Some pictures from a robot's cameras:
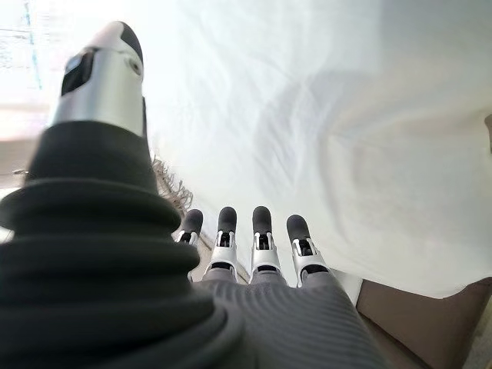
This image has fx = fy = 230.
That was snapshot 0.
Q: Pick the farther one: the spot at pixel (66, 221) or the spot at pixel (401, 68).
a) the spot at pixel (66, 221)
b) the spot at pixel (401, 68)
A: b)
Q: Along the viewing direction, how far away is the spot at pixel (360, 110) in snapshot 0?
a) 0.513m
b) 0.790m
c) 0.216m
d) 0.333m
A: c)
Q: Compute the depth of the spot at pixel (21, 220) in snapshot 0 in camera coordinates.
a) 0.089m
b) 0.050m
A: b)
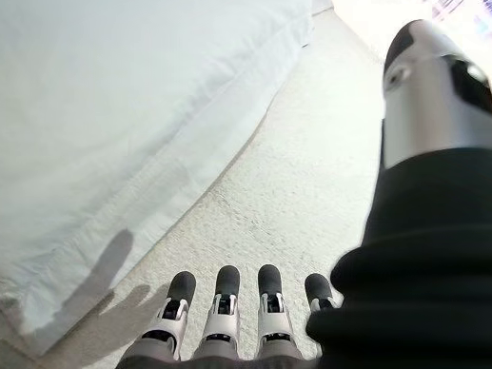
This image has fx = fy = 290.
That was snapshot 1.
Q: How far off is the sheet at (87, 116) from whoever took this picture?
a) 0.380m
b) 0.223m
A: b)
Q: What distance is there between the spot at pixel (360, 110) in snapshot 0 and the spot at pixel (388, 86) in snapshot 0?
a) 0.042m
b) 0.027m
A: b)
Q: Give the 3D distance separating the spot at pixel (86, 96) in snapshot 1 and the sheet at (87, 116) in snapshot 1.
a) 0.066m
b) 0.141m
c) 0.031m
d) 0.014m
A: d)
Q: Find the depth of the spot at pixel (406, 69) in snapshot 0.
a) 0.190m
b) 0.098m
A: a)
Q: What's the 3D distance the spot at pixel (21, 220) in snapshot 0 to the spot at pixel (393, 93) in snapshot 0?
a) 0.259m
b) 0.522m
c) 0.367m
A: a)
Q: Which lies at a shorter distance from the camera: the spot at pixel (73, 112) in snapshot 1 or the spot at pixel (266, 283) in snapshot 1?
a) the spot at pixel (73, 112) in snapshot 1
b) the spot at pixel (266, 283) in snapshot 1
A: b)
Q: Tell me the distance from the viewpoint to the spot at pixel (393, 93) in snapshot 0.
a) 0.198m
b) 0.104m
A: a)
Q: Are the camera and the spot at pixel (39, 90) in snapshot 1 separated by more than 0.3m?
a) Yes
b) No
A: b)
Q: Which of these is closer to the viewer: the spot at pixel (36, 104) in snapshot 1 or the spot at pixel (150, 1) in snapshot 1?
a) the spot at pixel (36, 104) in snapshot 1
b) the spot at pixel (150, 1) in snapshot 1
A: a)
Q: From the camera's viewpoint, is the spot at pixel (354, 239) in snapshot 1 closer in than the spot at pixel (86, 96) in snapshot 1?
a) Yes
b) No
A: b)
